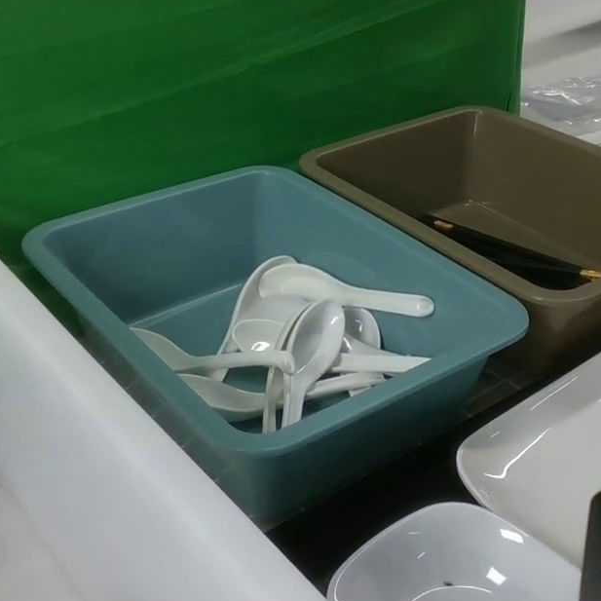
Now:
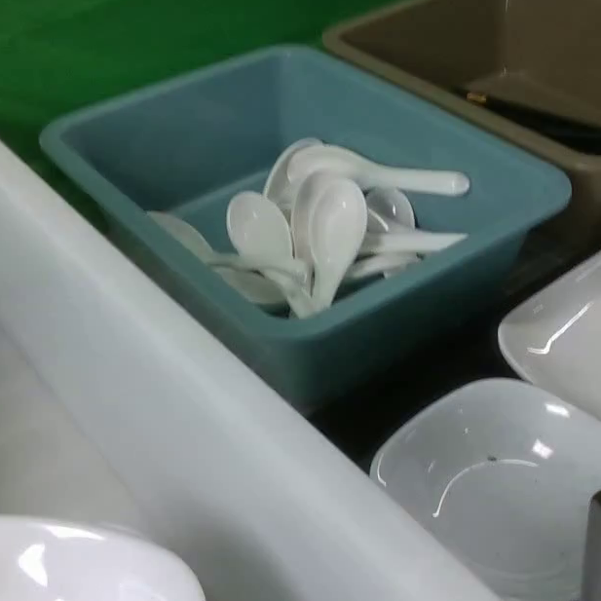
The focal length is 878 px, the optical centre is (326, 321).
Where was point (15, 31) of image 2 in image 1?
[8, 142]
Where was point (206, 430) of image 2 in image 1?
[170, 545]
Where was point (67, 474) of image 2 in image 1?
[22, 580]
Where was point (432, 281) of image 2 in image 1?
[396, 402]
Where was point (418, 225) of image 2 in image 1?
[383, 345]
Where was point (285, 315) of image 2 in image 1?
[251, 428]
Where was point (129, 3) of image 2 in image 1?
[119, 121]
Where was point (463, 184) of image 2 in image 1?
[427, 307]
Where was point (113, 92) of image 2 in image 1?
[97, 202]
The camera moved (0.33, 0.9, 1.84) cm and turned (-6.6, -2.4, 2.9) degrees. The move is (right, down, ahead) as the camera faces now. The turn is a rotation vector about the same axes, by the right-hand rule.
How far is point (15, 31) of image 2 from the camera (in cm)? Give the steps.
In image 1: (8, 142)
Lens distortion: small
With the camera's turn undone = (8, 142) rotated by (6.6, 2.4, -2.9) degrees = (29, 53)
Disparity in y = 53 - 31 = 22 px
Pixels from centre = 53 - 321 = -268 px
Depth = (focal length × move down - pixels from centre × move ahead) / disparity = (878 × 0.9 - (-268) × 1.84) / 22 = (790.2 - (-493.12)) / 22 = 1283.32 / 22 = 58.3 cm
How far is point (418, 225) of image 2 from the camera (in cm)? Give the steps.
In image 1: (383, 345)
Lens distortion: small
With the camera's turn undone = (383, 345) rotated by (6.6, 2.4, -2.9) degrees = (419, 240)
Disparity in y = 240 - 225 = 15 px
Pixels from centre = 240 - 321 = -81 px
Depth = (focal length × move down - pixels from centre × move ahead) / disparity = (878 × 0.9 - (-81) × 1.84) / 15 = (790.2 - (-149.04)) / 15 = 939.24 / 15 = 62.6 cm
